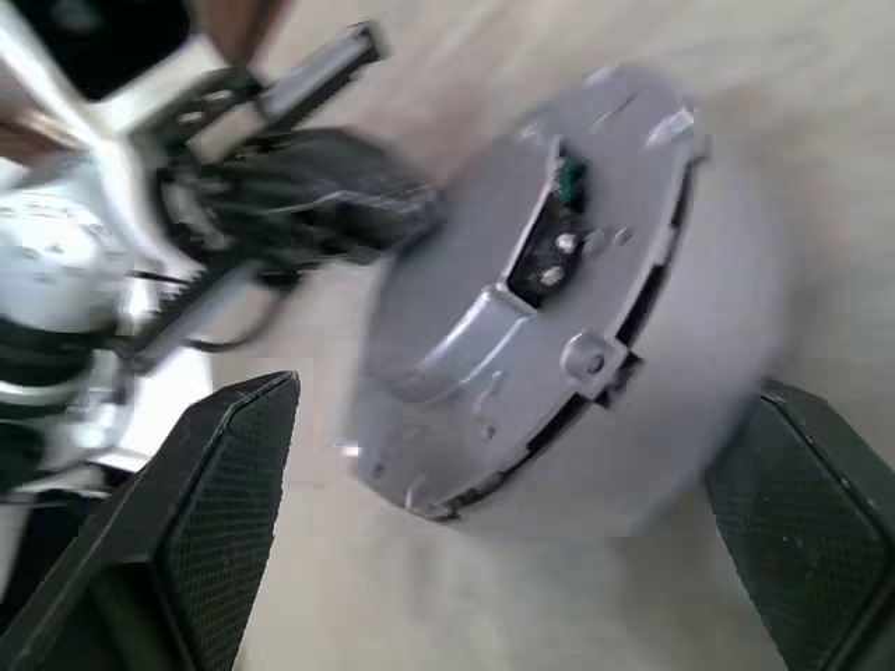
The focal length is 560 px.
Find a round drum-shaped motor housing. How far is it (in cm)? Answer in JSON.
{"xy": [520, 408], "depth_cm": 8.4}
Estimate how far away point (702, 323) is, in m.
0.076
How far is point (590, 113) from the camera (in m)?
0.102
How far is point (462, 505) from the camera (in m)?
0.088
